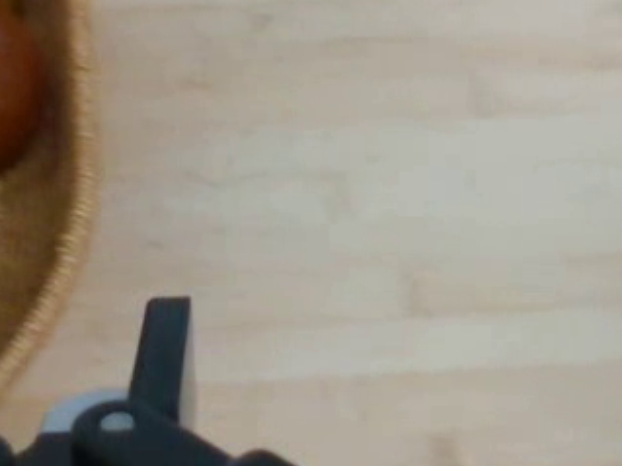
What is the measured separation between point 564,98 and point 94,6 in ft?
0.760

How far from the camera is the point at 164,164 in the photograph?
0.534m

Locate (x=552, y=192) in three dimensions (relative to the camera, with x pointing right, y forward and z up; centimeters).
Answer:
(11.1, 54.6, 1.9)

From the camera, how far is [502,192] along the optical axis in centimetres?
54.4

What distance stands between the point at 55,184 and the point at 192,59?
0.108 meters

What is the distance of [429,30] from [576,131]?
0.283ft

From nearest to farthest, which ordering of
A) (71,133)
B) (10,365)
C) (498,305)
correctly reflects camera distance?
(10,365) < (71,133) < (498,305)

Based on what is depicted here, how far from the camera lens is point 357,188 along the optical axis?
537 mm

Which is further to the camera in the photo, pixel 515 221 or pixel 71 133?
pixel 515 221

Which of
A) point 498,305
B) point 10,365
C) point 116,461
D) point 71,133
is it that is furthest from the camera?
point 498,305

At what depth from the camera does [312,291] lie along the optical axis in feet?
1.682

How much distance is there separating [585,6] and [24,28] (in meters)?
0.281

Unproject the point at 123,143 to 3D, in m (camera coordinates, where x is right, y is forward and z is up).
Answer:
(-0.086, 0.537, 0.041)

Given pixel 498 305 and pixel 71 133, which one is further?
pixel 498 305

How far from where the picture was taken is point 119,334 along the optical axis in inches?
19.52

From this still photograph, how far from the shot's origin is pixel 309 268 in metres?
0.517

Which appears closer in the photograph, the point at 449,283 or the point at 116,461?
the point at 116,461

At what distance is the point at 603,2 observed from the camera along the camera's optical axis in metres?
0.600

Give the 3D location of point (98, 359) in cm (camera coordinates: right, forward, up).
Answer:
(-8.9, 49.0, -5.3)

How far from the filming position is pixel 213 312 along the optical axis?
1.652 feet

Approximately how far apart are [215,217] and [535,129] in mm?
158

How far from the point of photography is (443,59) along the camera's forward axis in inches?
22.58

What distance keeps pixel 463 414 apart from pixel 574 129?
154mm
